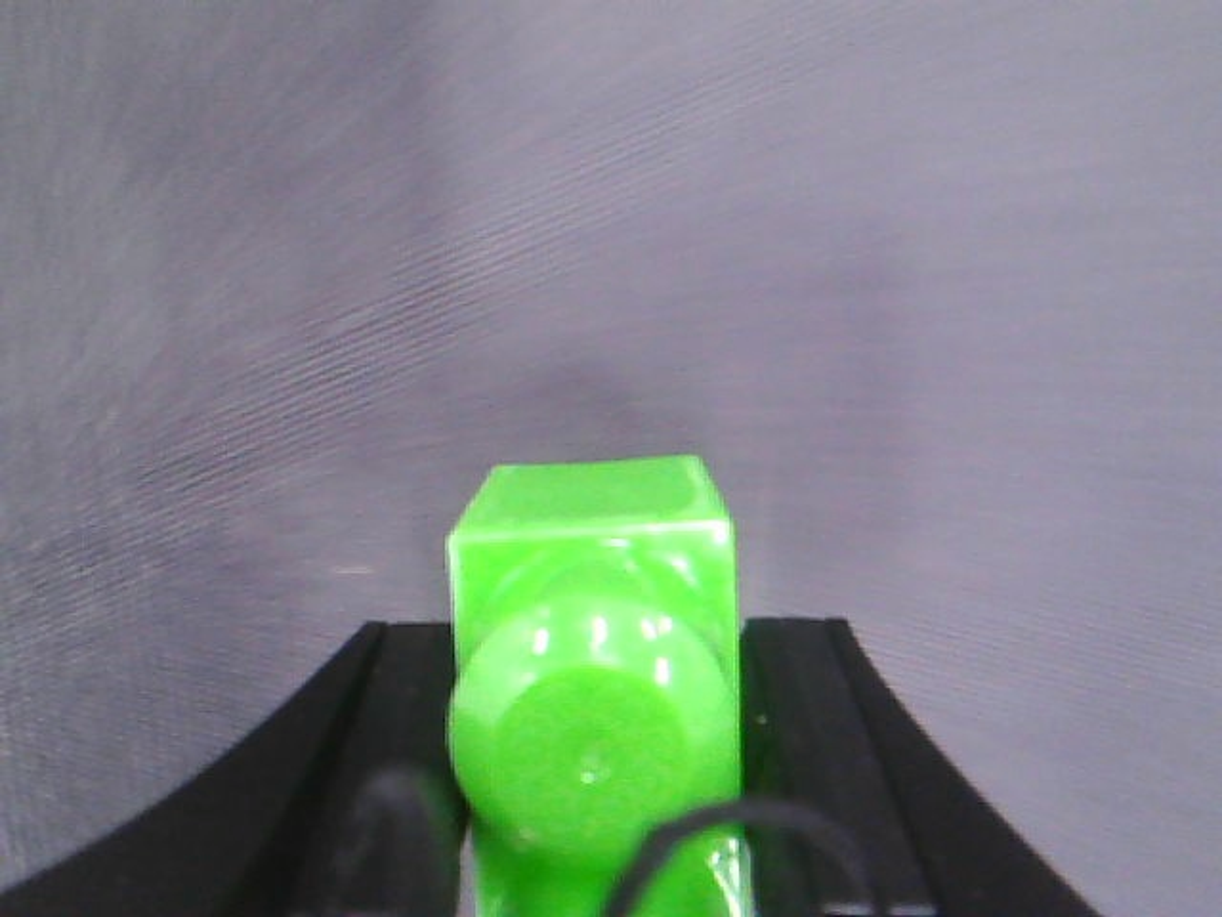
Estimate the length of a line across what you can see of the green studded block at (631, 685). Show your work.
Actual size ≈ 2.8 cm
Endpoints: (454, 690), (740, 683)
Size in the image = √((740 − 454)² + (690 − 683)²) = 286 px
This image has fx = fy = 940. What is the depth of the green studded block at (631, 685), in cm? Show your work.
Depth = focal length × actual size ÷ size in the image = 940 × 2.8 ÷ 286 = 9.2 cm
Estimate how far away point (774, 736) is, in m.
0.085
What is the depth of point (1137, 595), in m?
0.177
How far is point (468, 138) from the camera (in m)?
0.168
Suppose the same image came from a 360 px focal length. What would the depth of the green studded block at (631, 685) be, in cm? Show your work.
Depth = focal length × actual size ÷ size in the image = 360 × 2.8 ÷ 286 = 3.5 cm
